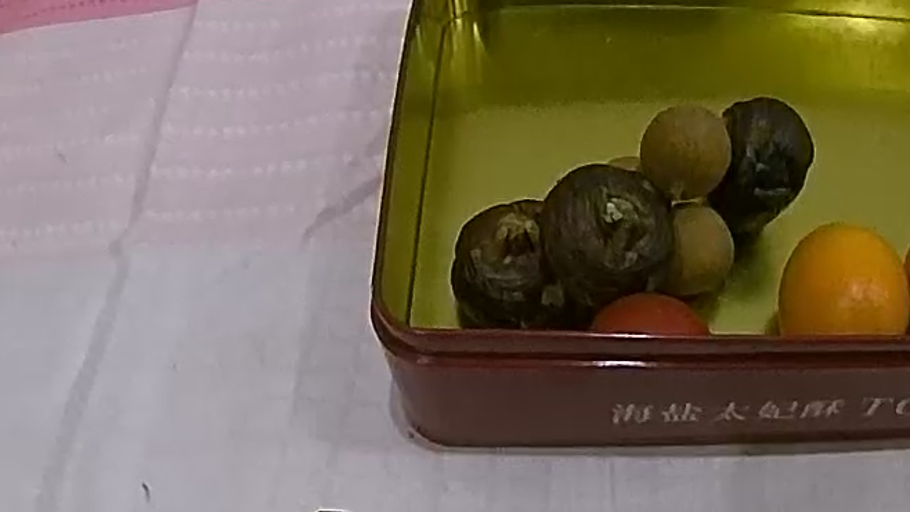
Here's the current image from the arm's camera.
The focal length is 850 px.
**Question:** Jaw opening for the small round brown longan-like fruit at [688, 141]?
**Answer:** Roughly 24 mm.

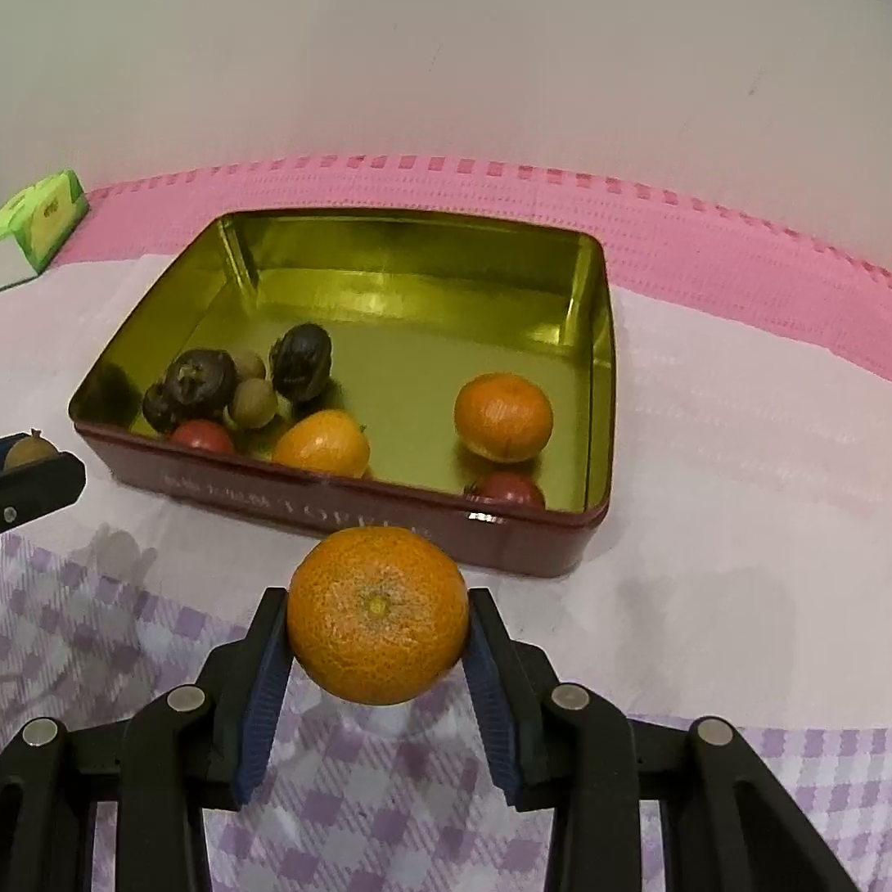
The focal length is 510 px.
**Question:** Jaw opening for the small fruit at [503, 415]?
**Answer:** Roughly 41 mm.

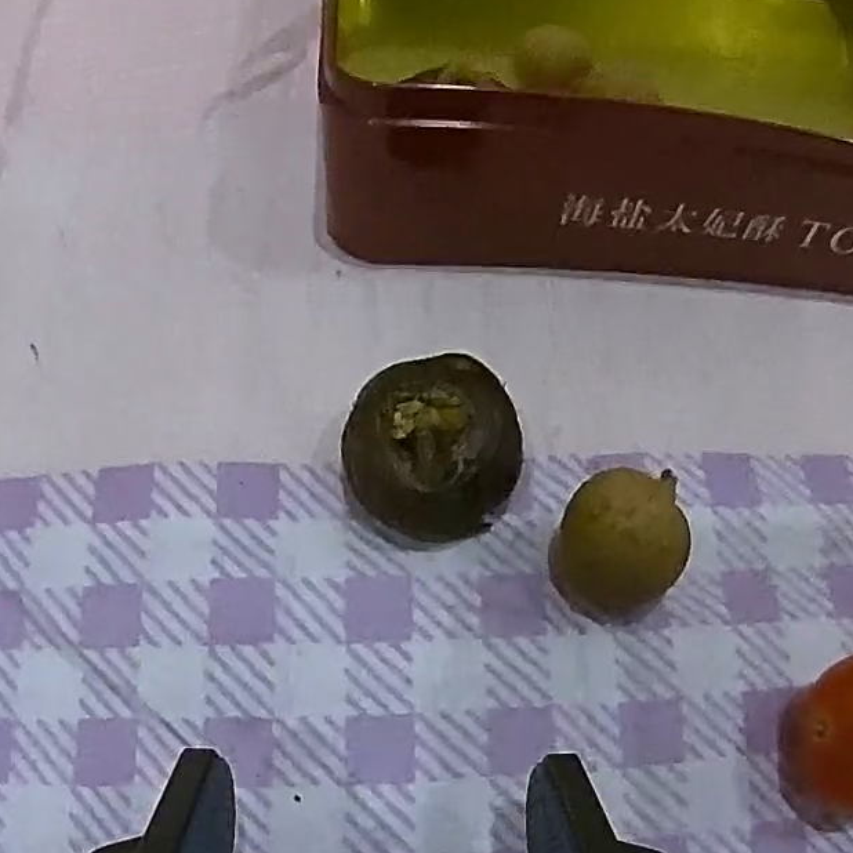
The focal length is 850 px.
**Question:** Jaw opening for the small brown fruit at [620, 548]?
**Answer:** Roughly 25 mm.

